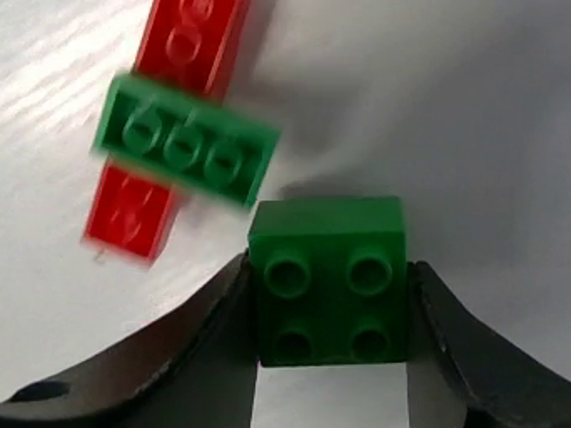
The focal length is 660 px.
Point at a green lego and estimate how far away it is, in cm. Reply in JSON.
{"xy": [187, 137], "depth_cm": 12.1}
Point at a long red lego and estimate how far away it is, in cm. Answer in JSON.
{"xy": [191, 37], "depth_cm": 12.5}
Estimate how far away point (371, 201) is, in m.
0.145
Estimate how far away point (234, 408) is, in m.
0.112
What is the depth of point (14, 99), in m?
0.148
